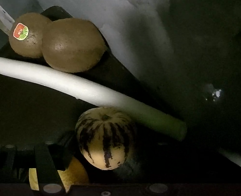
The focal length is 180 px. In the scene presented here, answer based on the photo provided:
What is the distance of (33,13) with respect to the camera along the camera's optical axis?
18.8cm

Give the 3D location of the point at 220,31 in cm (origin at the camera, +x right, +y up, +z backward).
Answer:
(3.6, 2.3, -5.4)

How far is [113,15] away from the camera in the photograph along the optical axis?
11.8 cm

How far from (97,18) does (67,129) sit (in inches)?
4.63

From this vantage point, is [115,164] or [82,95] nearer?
[115,164]

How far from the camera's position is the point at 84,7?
15.3cm

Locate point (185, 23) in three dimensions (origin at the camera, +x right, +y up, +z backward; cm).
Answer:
(2.7, 3.0, -6.8)

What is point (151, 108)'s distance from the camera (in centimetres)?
16.8

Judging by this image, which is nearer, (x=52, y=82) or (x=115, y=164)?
(x=115, y=164)

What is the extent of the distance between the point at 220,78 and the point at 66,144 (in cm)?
9.9

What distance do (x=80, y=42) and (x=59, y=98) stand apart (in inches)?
2.78

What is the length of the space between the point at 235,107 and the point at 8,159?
11.3cm

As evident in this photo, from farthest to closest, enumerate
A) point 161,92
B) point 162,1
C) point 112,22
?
point 161,92, point 112,22, point 162,1

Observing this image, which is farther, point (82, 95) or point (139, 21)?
point (82, 95)

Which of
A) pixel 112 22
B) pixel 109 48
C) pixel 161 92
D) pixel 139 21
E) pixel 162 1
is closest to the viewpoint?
pixel 162 1

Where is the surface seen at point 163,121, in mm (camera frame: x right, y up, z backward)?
(39, -21, -163)

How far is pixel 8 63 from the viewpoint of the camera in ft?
0.624

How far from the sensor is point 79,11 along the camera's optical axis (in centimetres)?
17.7

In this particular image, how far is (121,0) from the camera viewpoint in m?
0.093

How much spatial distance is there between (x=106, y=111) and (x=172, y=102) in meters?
0.058

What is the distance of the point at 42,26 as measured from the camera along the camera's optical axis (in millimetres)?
181

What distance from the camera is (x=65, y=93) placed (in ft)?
0.652

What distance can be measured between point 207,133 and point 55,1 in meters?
0.266
